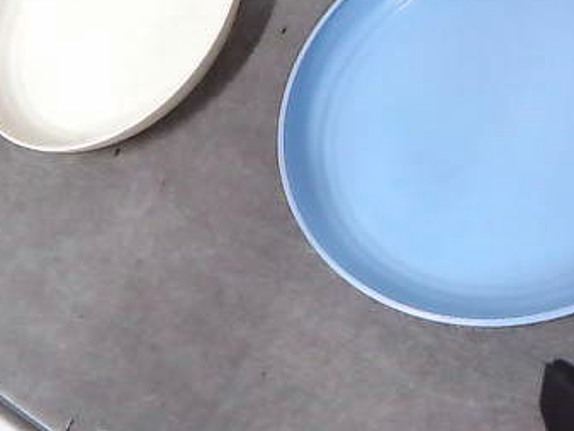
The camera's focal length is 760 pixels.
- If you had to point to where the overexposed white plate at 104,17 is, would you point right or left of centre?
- Left.
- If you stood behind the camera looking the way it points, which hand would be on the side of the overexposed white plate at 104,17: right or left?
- Left.
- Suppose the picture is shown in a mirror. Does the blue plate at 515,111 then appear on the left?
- Yes.
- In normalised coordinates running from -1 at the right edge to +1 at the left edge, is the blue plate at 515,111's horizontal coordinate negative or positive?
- Negative.
